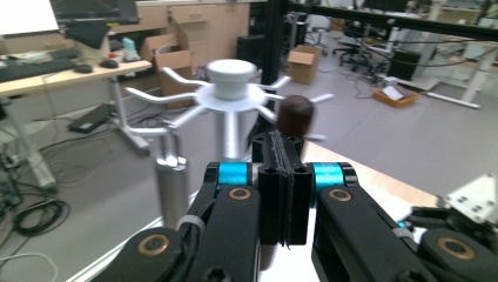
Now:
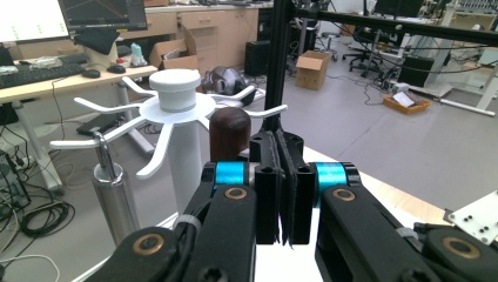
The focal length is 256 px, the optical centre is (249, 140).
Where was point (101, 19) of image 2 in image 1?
[91, 12]
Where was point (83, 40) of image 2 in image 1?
[75, 34]
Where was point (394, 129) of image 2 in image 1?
[384, 122]
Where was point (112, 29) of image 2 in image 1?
[102, 23]
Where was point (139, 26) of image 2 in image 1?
[130, 20]
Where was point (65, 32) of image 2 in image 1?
[55, 26]
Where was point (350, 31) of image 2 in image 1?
[342, 25]
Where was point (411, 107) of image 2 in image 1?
[400, 100]
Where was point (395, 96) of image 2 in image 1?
[384, 90]
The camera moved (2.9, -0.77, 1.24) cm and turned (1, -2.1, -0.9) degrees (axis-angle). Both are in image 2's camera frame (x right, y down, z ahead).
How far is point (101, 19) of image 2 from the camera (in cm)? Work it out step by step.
Match in image 1: (91, 12)
Lens distortion: small
With the camera's turn undone = (91, 12) rotated by (-1, 2.1, 0.9) degrees = (107, 18)
Shift in x = 107 - 101 = 6 px, too small to triangulate
Depth by eye ≈ 151.8 cm
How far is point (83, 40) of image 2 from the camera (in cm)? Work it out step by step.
Match in image 1: (75, 34)
Lens distortion: small
With the camera's turn undone = (75, 34) rotated by (-1, 2.1, 0.9) degrees = (91, 39)
Shift in x = 91 - 83 = 8 px, too small to triangulate
Depth by eye ≈ 134.2 cm
